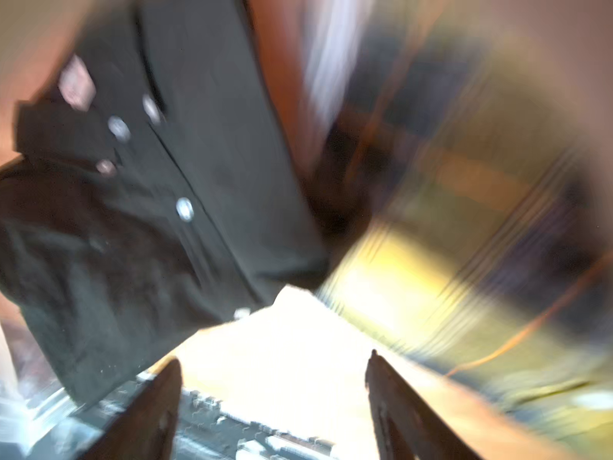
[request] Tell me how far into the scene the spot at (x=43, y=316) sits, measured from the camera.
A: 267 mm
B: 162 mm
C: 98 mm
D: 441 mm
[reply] B
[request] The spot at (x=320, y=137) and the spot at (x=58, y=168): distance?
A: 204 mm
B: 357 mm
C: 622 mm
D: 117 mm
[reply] A
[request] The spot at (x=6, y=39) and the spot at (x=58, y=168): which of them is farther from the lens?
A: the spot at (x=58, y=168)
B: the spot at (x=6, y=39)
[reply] B
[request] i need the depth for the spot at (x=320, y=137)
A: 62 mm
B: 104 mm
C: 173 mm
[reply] C
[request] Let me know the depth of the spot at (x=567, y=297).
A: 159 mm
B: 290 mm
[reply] A
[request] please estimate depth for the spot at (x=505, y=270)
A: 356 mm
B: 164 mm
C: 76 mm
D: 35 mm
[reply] B
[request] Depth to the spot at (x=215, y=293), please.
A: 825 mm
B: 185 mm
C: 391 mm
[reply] B
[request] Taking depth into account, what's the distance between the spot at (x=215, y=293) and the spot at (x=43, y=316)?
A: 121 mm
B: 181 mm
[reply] A
